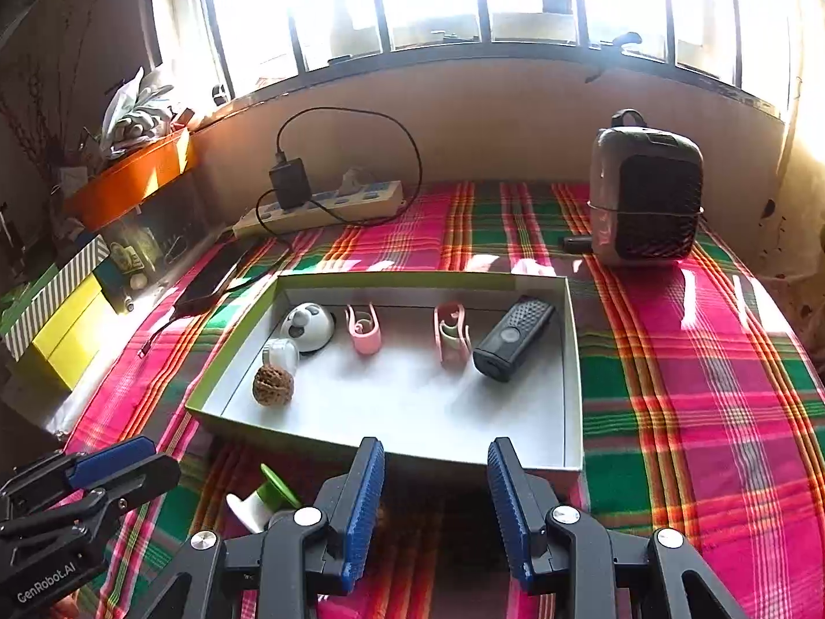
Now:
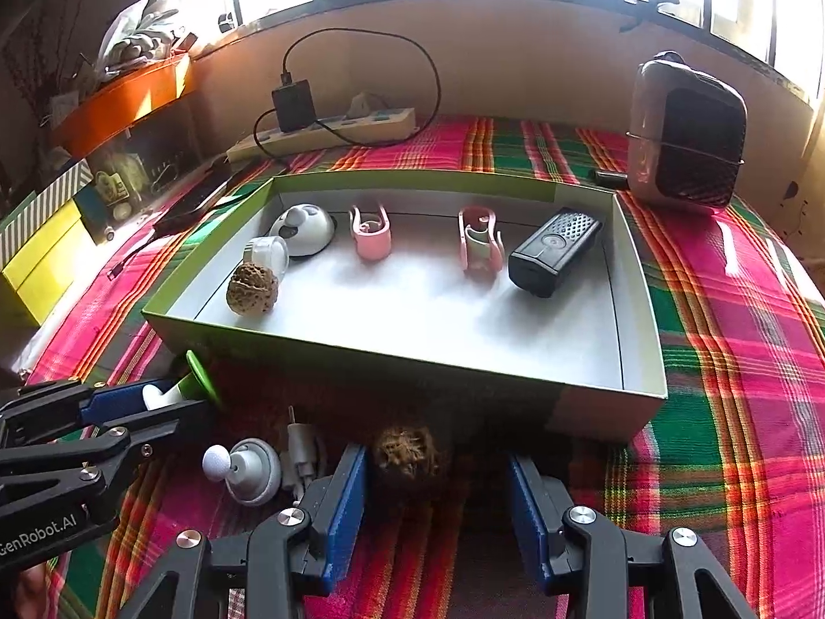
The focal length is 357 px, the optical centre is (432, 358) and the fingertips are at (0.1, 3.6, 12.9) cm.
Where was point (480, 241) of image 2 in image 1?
[451, 336]
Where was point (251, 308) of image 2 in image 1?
[274, 403]
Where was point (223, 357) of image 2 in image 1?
[254, 443]
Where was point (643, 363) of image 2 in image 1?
[573, 438]
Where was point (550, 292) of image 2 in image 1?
[507, 378]
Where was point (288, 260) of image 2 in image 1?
[298, 355]
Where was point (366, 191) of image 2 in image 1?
[358, 289]
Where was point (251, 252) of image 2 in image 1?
[268, 354]
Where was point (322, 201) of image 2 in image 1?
[322, 298]
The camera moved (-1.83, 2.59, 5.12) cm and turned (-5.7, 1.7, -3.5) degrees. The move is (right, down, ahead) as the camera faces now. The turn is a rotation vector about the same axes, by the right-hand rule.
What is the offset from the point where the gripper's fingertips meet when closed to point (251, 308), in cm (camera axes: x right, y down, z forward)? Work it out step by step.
In image 1: (274, 403)
Lens distortion: too large to triangulate
Depth ~ 16.3 cm
Right of the camera ~ -9.2 cm
Down from the camera ~ -2.5 cm
Offset = (right, down, depth) - fingertips = (-9.2, -2.5, 16.3) - (0.1, 3.6, 12.9) = (-9.3, -6.1, 3.4) cm
Is that point where the fingertips would close? no
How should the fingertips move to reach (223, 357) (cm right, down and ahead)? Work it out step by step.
In image 1: (254, 443)
Lens distortion: too large to triangulate
Depth ~ 15.0 cm
Right of the camera ~ -10.0 cm
Down from the camera ~ -0.1 cm
Offset = (right, down, depth) - fingertips = (-10.0, -0.1, 15.0) - (0.1, 3.6, 12.9) = (-10.1, -3.7, 2.1) cm
Is that point where the fingertips would close? no
